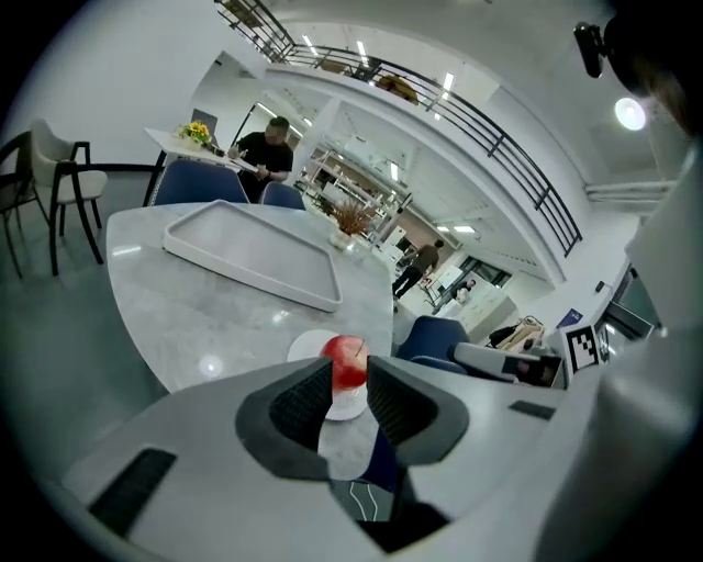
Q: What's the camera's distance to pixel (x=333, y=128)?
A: Approximately 150.3 in
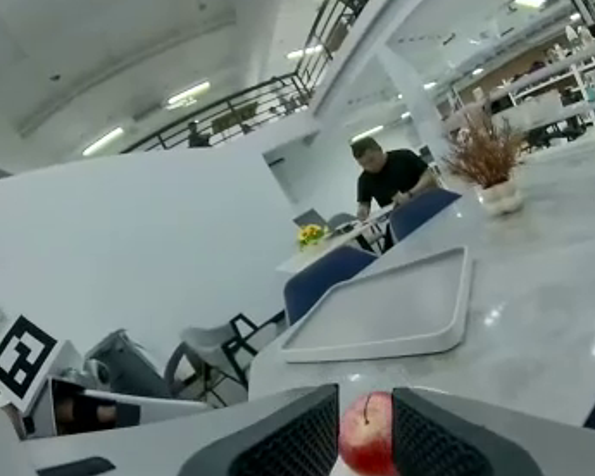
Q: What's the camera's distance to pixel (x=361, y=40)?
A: Approximately 113.3 in
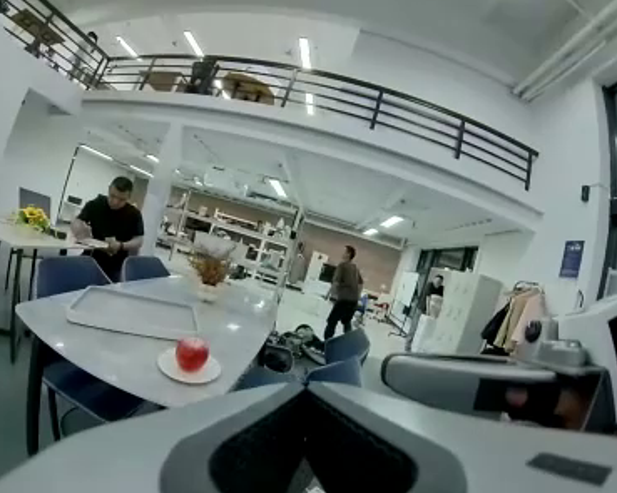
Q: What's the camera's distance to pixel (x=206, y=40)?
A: Approximately 183.3 in
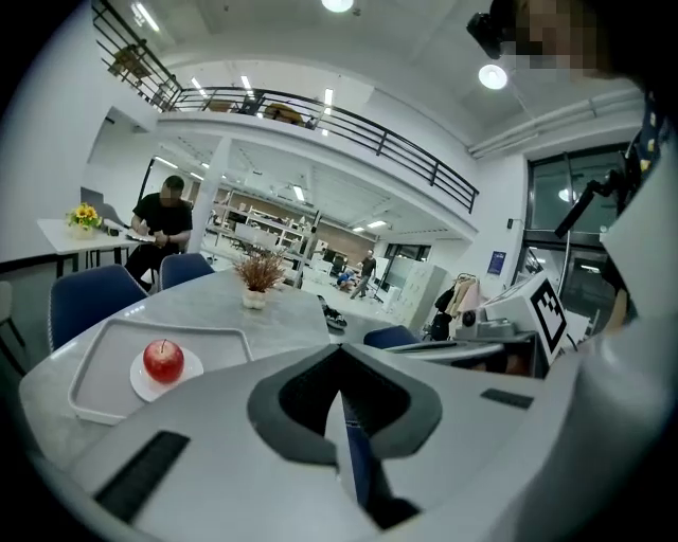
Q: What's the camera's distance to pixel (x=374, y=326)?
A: Approximately 117.7 in
